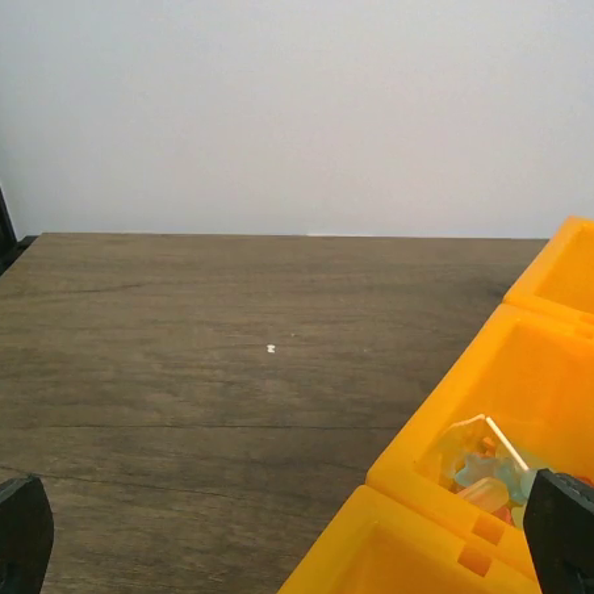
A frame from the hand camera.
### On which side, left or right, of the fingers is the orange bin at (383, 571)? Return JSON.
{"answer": "right"}

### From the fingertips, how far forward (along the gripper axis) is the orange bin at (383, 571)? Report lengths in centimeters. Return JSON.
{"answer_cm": 2.6}

